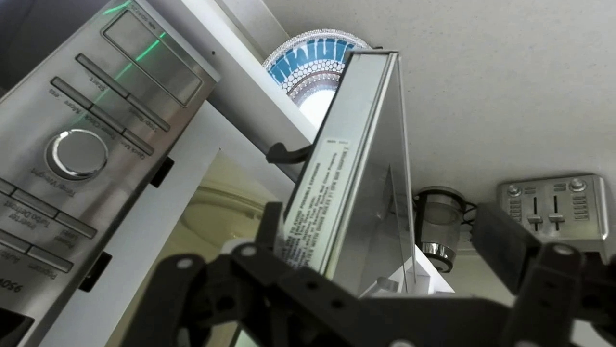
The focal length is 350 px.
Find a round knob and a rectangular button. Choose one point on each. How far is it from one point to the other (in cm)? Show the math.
Round knob: at (78, 148), depth ≈ 19.6 cm
Rectangular button: at (37, 253), depth ≈ 18.6 cm
Gap in the image plane ≈ 5.8 cm
Depth gap = 19.6 - 18.6 = 1.0 cm
Straight-line distance = √(gap in the image plane² + depth gap²) = √(5.8² + 1.0²) = 5.9 cm
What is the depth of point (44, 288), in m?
0.19
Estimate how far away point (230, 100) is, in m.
0.33
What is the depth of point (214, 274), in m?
0.11
